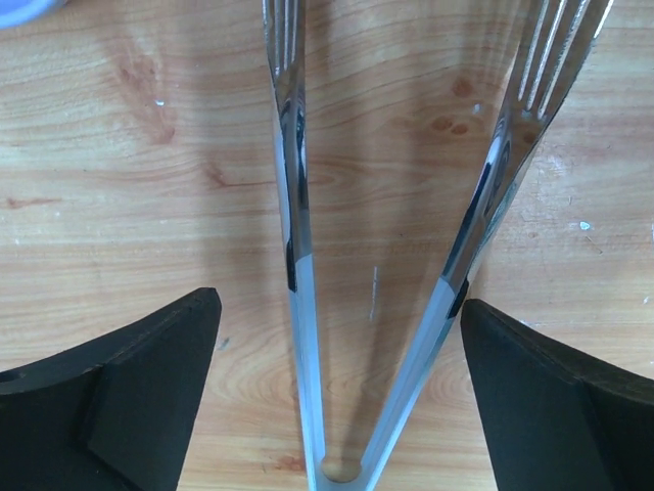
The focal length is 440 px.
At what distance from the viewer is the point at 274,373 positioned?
18.0 centimetres

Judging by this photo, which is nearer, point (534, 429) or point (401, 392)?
point (534, 429)

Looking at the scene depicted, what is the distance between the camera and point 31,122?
142mm

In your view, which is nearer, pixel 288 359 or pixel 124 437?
pixel 124 437

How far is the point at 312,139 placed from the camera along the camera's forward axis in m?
0.13

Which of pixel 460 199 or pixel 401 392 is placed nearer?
pixel 460 199

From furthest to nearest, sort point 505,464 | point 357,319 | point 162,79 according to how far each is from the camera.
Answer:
point 357,319 → point 162,79 → point 505,464

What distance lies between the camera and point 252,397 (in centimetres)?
18.8

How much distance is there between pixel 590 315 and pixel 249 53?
0.14 meters

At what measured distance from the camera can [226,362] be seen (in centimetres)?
18.0

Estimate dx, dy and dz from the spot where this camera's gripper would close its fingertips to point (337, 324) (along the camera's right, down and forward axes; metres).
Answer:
(0.000, 0.009, 0.015)

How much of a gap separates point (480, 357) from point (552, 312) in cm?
4.2

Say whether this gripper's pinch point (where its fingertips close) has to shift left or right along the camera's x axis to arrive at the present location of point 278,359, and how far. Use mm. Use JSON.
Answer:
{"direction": "left", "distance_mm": 23}

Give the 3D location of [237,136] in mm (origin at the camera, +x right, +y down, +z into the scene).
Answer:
(-27, -33, 135)

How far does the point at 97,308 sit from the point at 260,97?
0.355 ft

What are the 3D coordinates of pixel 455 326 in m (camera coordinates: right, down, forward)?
(0.047, 0.030, 0.159)

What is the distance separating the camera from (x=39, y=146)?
0.477 ft

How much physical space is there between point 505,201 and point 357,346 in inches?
2.99

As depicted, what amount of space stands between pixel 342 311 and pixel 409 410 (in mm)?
54

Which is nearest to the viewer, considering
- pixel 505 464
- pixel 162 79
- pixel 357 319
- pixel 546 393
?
pixel 546 393

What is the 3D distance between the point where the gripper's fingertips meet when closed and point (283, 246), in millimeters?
27

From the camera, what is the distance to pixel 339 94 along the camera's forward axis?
126mm

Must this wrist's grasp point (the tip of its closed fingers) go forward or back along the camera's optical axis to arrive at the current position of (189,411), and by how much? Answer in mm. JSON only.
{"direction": "back", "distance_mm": 23}

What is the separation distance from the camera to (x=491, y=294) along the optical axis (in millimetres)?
150

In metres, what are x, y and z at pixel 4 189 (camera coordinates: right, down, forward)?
(-0.112, -0.019, 0.155)

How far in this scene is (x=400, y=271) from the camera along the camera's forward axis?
150 millimetres

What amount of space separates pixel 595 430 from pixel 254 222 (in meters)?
0.11
